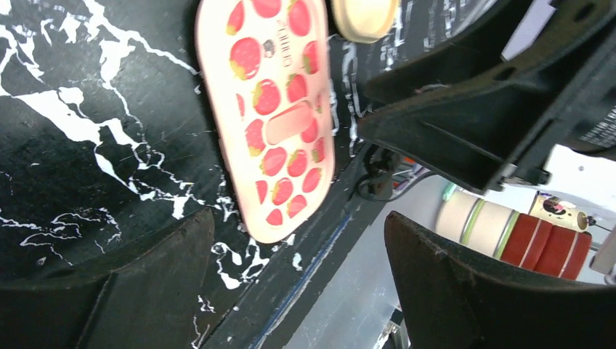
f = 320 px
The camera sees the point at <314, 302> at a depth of 36.4 centimeters.
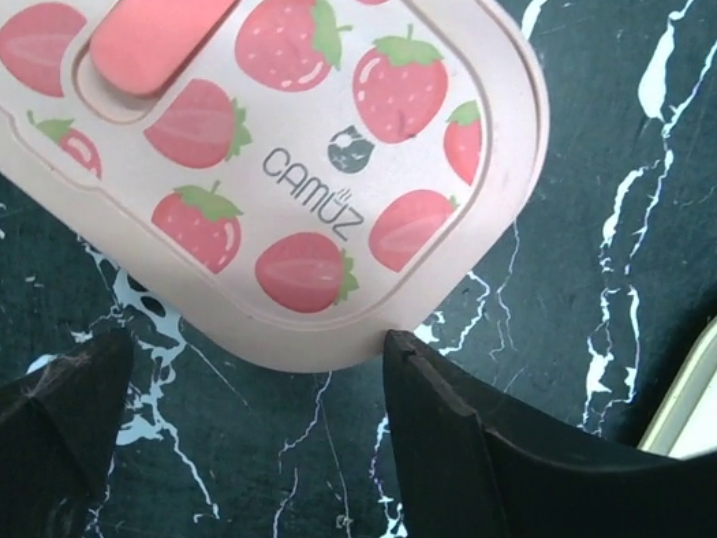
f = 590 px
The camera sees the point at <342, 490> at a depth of 22.5 centimeters.
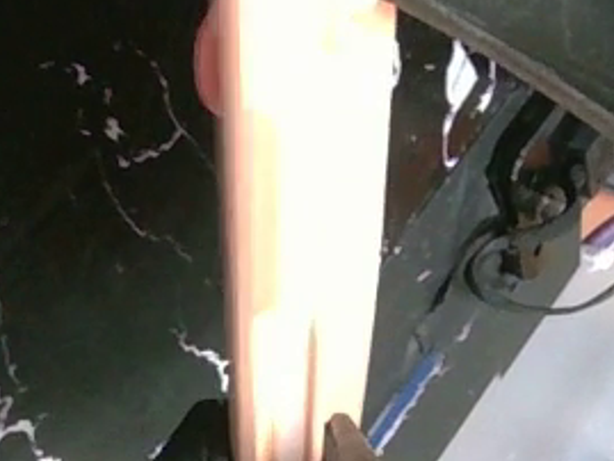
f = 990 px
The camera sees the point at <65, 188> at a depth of 17.0 centimeters.
